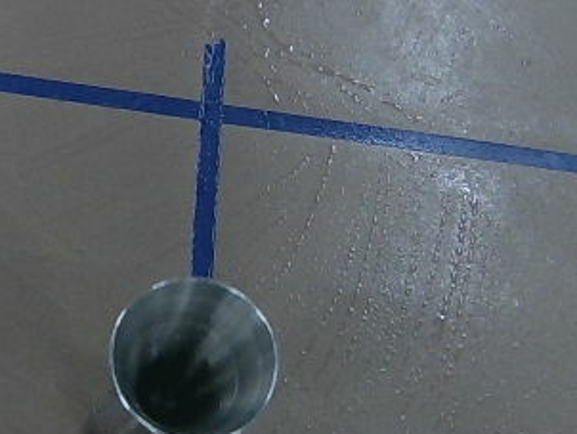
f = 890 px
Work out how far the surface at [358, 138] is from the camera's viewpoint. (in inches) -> 17.0 in
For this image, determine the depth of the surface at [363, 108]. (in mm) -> 441 mm
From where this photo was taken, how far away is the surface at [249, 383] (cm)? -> 25.9 cm
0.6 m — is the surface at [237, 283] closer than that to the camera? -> Yes
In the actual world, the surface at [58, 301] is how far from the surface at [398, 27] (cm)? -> 22.8 cm
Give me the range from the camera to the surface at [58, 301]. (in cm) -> 36.1 cm
